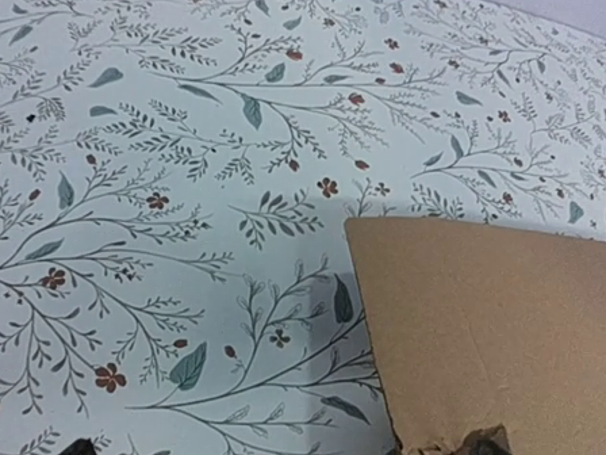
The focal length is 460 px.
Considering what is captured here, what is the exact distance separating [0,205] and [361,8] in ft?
1.37

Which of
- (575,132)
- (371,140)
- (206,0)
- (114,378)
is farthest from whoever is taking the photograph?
(575,132)

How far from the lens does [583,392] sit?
0.676 feet

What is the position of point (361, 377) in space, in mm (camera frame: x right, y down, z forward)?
(39, 97, 289)

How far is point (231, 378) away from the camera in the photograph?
0.27 metres

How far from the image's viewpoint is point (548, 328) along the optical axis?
235mm

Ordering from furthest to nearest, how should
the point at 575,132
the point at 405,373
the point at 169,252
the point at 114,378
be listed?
the point at 575,132
the point at 169,252
the point at 114,378
the point at 405,373

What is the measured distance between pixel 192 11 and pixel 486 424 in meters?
0.43

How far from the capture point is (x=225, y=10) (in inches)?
16.95

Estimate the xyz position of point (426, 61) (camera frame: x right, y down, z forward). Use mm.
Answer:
(133, -177, 463)

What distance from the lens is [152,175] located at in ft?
1.06

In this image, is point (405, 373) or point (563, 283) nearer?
point (405, 373)

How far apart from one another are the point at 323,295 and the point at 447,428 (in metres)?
0.15

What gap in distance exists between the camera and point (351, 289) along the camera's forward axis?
1.039 feet

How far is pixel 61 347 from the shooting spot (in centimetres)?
25.1

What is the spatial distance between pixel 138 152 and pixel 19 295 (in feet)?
0.45

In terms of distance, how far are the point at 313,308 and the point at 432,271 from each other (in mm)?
93

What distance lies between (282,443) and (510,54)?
0.52m

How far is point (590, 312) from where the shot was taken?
10.10 inches

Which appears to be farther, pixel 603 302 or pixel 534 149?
pixel 534 149

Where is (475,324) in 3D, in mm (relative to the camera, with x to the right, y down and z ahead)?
(88, 49, 221)

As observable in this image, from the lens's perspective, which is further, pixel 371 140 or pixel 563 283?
pixel 371 140

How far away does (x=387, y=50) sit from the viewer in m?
0.46
